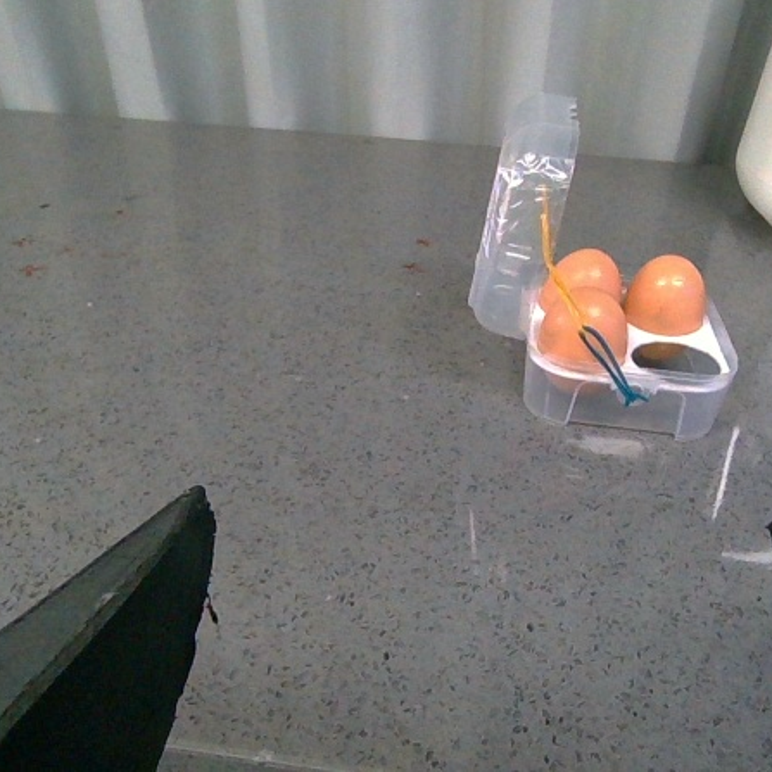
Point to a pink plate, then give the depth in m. Not in this picture
Is the box at (624, 398) beyond where the jaws end up after a 0.084 m advance along their pointing direction? Yes
